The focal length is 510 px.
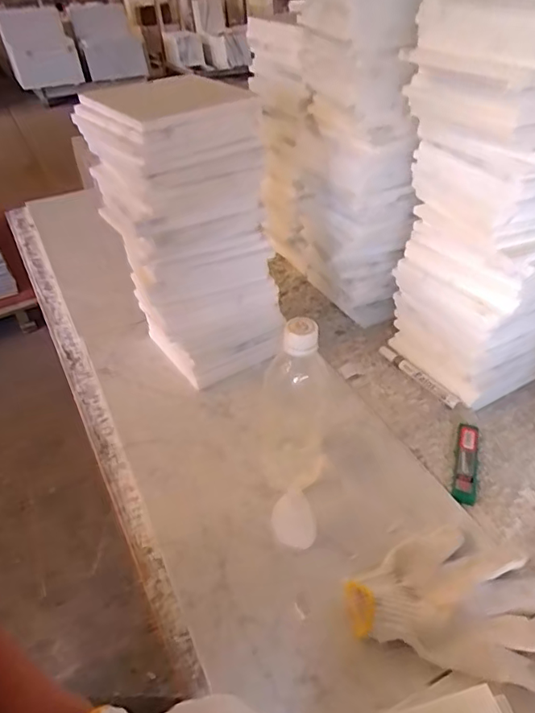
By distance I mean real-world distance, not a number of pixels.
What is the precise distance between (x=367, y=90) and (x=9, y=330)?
1964mm

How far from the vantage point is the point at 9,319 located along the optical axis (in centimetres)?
215.7

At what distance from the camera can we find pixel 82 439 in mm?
1777

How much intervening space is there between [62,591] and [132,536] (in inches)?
37.25

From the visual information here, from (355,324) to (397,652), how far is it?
49.7cm

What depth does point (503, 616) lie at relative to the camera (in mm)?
454

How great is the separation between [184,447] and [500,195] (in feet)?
1.496

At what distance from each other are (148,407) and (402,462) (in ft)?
1.104

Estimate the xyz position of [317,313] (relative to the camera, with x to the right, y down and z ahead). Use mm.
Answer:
(82, -72, 856)

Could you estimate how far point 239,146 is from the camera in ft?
1.882

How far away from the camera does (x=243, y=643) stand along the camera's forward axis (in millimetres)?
452

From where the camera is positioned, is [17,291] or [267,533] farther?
[17,291]

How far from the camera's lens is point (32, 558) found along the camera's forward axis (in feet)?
4.495

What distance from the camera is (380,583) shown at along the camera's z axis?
1.530ft

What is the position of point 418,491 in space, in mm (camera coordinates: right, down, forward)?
(167, 149, 570)

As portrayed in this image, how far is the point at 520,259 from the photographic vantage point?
21.03 inches

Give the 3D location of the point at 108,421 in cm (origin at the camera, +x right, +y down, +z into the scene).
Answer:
(-20.9, 8.5, 67.5)

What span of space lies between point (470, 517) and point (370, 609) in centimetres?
17.1

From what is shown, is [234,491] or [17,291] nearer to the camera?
[234,491]

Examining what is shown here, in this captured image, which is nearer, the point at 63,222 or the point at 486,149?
the point at 486,149

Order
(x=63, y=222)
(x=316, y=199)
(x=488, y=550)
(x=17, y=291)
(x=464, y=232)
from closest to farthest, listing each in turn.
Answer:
(x=488, y=550), (x=464, y=232), (x=316, y=199), (x=63, y=222), (x=17, y=291)

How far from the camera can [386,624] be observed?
1.429ft

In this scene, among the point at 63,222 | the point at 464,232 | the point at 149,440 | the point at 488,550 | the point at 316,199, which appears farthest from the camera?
the point at 63,222
